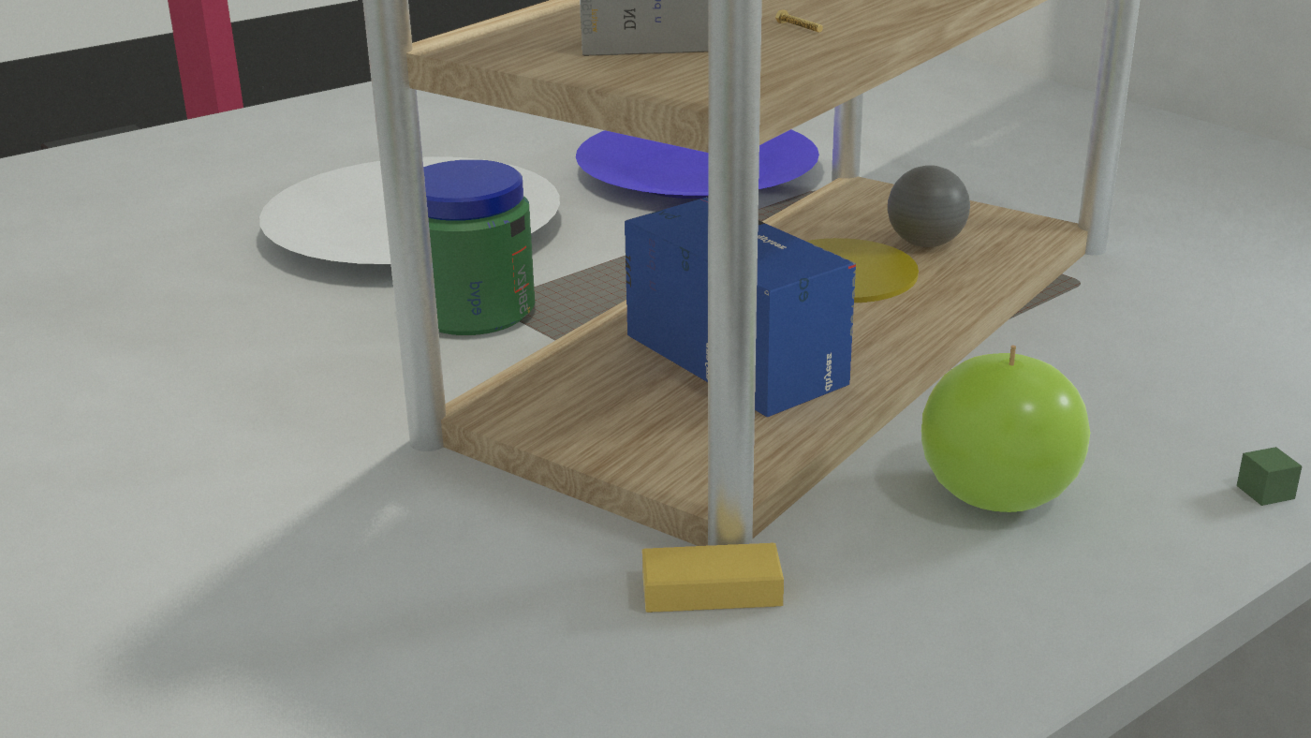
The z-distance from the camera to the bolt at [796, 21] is 0.753 m.
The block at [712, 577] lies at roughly 0.681 m from the camera.
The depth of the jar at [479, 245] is 0.921 m.
